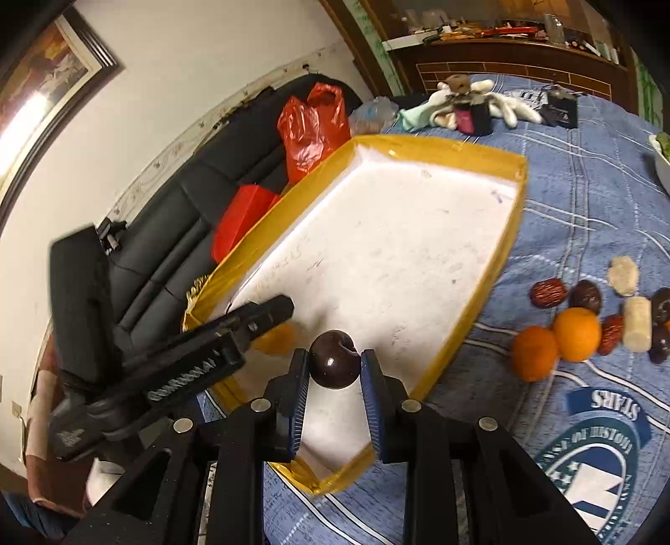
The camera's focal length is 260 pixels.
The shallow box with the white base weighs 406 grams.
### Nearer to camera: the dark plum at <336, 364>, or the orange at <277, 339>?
the dark plum

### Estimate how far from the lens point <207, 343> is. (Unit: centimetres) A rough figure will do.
10 cm

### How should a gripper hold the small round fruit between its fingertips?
Squeeze it gently and evenly so that it doesn't get crushed or slip out.

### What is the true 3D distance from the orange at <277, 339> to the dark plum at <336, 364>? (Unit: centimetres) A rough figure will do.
12 cm

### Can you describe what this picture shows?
A black robotic gripper holds a dark, shiny round fruit above a shallow yellow-edged box, beside more fruit on a denim-patterned tablecloth.

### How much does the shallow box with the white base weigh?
The shallow box weighs 406 grams.

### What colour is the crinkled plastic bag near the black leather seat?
Bright red

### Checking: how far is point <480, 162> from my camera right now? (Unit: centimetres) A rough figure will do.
21 cm

